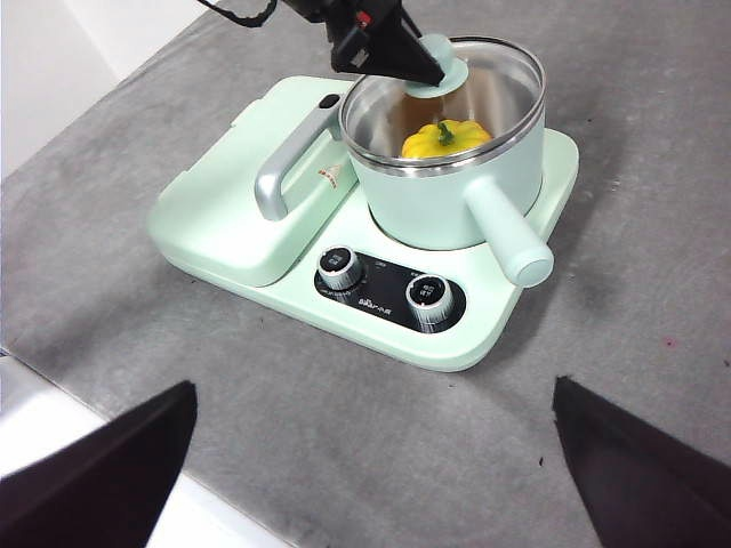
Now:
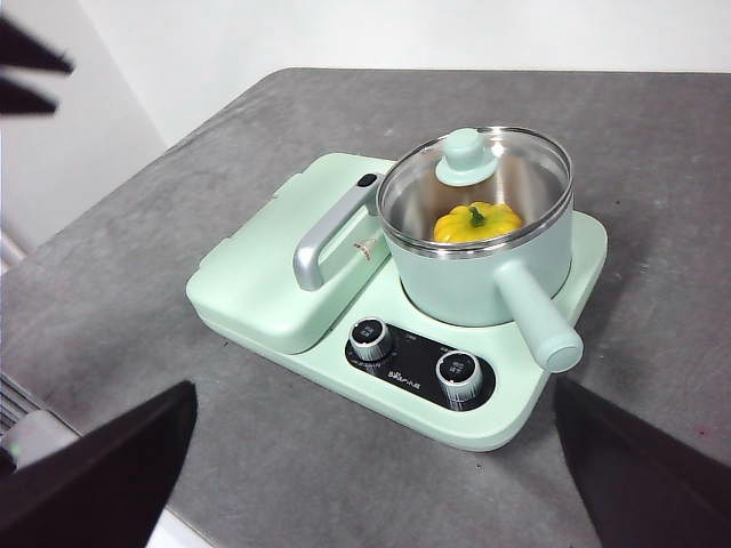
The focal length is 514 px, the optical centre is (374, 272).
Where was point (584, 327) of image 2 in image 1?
[555, 246]
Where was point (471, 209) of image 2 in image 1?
[440, 127]
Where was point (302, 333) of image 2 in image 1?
[268, 265]
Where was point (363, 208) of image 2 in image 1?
[327, 132]
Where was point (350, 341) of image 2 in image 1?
[318, 271]
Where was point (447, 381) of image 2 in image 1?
[417, 305]
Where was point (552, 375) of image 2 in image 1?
[524, 290]
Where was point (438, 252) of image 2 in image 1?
[405, 170]
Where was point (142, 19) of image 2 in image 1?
out of view
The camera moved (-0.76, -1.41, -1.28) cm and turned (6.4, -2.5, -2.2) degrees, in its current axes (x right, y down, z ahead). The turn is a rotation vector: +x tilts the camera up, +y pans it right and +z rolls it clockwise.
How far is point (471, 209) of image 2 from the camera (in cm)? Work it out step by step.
In image 1: (440, 127)
Lens distortion: small
Corrected for the turn = (440, 127) rotated by (-6.4, 2.5, 2.2) degrees = (465, 190)
Shift in y = 190 - 209 = -19 px
Pixels from centre = 190 - 272 = -82 px
Depth = (focal length * move down - pixels from centre * move ahead) / shift = (514 * (-1.41) - (-82) * (-1.28)) / (-19) = (-724.74 - 104.96) / (-19) = -829.7 / (-19) = 43.7 cm
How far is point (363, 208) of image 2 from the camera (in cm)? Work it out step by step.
In image 1: (327, 132)
Lens distortion: small
Corrected for the turn = (327, 132) rotated by (-6.4, 2.5, 2.2) degrees = (355, 191)
Shift in y = 191 - 208 = -17 px
Pixels from centre = 191 - 272 = -81 px
Depth = (focal length * move down - pixels from centre * move ahead) / shift = (514 * (-1.41) - (-81) * (-1.28)) / (-17) = (-724.74 - 103.68) / (-17) = -828.42 / (-17) = 48.7 cm
